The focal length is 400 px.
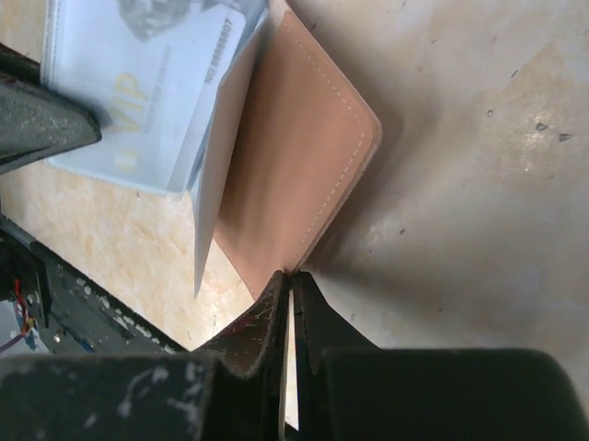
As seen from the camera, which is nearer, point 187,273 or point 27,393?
point 27,393

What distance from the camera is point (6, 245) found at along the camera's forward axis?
1.459ft

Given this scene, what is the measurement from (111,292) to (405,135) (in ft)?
0.854

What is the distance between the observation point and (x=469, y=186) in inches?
4.29

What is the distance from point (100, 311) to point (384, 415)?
1.098 ft

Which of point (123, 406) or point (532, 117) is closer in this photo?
point (123, 406)

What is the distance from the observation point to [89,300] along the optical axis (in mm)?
331

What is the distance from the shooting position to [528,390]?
0.031 m

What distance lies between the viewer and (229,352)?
0.249ft

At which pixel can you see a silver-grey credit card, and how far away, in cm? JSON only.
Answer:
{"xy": [144, 83], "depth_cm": 14.8}

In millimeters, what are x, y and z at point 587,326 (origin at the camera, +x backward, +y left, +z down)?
(-96, -73, 27)

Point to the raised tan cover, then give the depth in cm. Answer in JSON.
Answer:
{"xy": [301, 157], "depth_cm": 13.4}

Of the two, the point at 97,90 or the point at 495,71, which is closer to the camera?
the point at 495,71

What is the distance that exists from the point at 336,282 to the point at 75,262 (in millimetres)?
279

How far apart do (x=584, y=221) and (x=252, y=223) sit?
109mm

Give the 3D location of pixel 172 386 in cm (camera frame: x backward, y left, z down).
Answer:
(-3.2, 1.0, 1.3)

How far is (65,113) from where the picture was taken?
0.143m

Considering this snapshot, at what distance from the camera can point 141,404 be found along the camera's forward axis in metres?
0.031

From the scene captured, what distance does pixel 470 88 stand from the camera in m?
0.104
